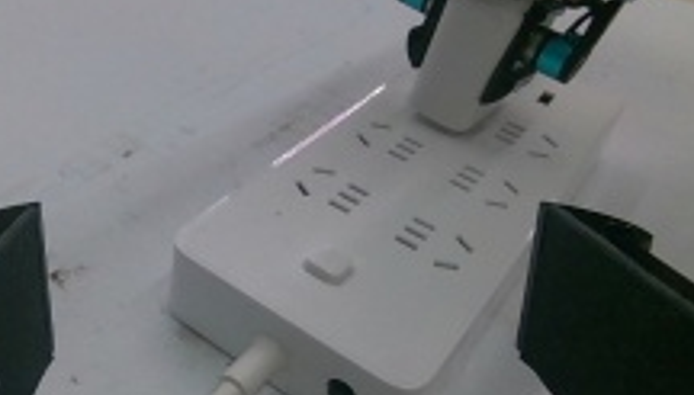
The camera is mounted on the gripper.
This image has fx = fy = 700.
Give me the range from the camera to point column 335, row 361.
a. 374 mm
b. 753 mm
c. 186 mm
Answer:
c
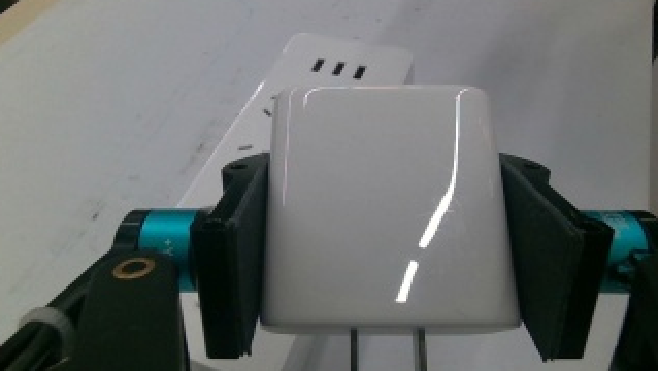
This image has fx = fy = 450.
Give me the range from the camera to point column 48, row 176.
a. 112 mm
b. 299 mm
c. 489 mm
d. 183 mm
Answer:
b
